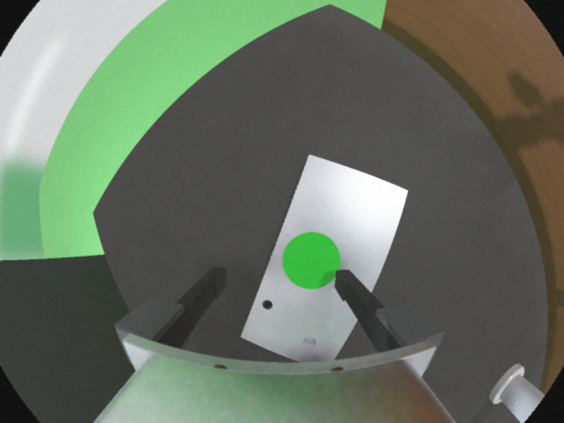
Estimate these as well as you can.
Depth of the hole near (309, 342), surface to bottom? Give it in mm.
8 millimetres

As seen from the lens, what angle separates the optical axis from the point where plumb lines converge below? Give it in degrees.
12°

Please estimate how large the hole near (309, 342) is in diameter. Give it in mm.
14 millimetres

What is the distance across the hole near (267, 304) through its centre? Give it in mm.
11 millimetres

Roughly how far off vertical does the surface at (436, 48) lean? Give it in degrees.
0°

